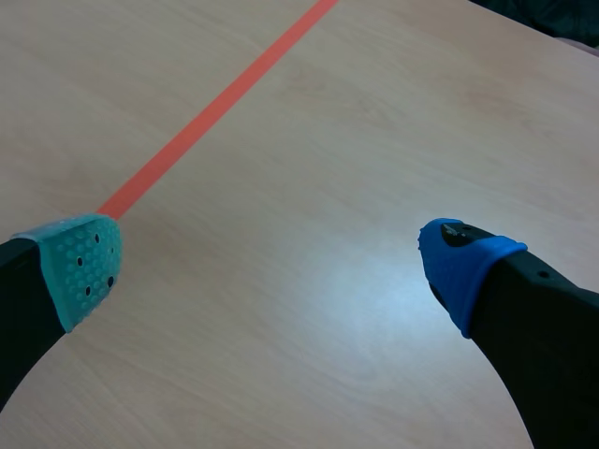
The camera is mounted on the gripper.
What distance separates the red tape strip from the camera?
About 0.331 m from the camera.
